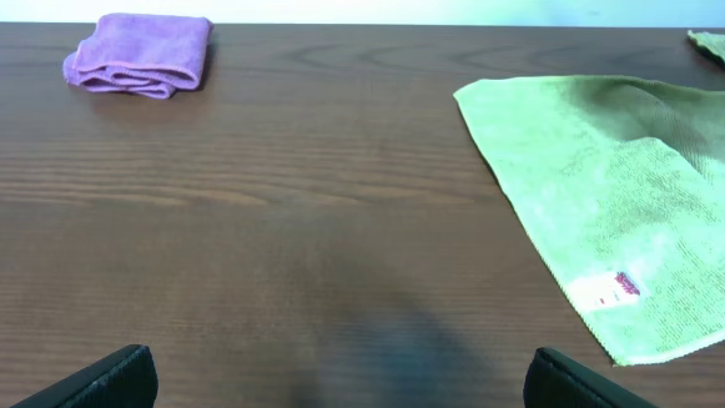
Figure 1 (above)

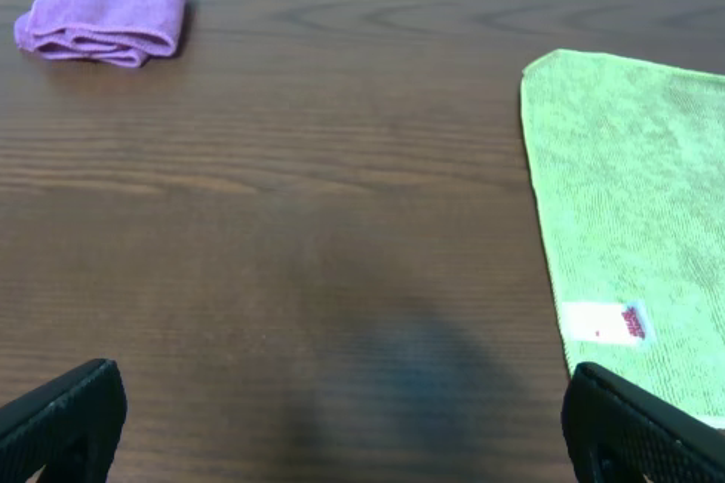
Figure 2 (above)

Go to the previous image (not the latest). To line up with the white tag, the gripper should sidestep right.
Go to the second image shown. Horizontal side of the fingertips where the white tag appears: right
